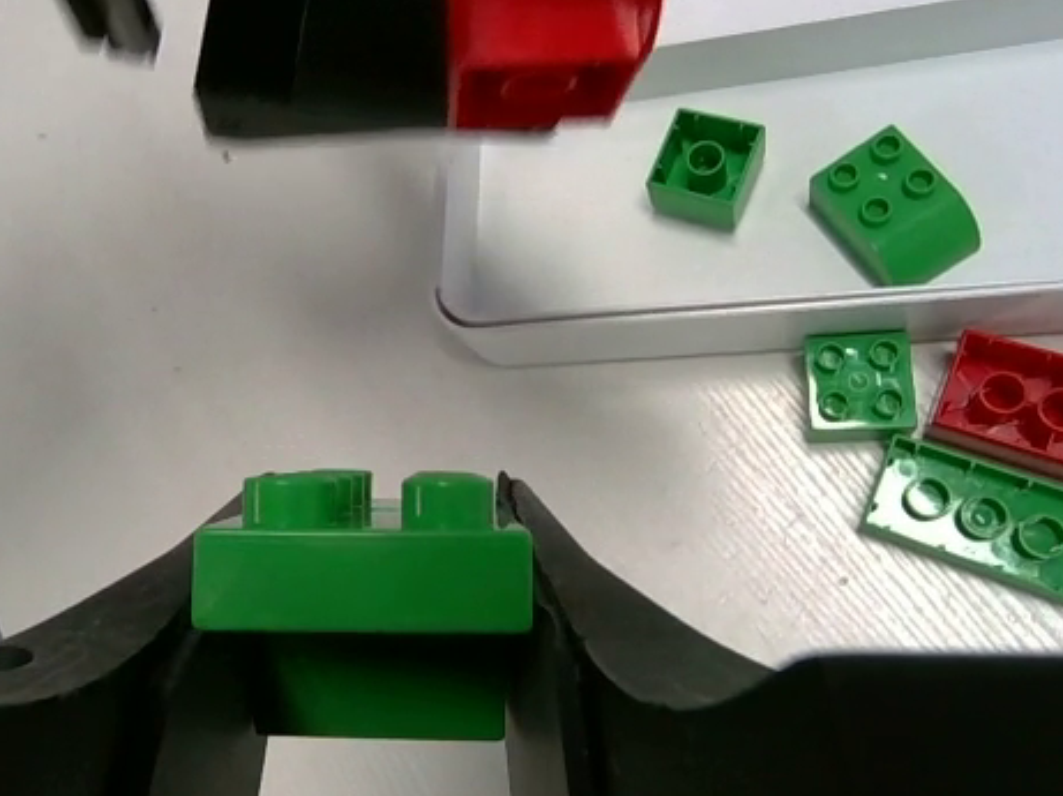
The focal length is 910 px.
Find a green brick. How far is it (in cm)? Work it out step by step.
Location: (858, 372)
Edges: (855, 332), (863, 436)
Size in the image = sqrt((863 - 855)^2 + (436 - 332)^2) = 104 px
Actual size ≈ 3.4 cm
Distance = focal length * actual size / size in the image = 910 * 3.4 / 104 = 29.8 cm
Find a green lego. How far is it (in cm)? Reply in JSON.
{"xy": [884, 199], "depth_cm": 29.0}
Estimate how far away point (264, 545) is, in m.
0.091
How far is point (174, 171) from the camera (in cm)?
43.6
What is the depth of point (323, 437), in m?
0.370
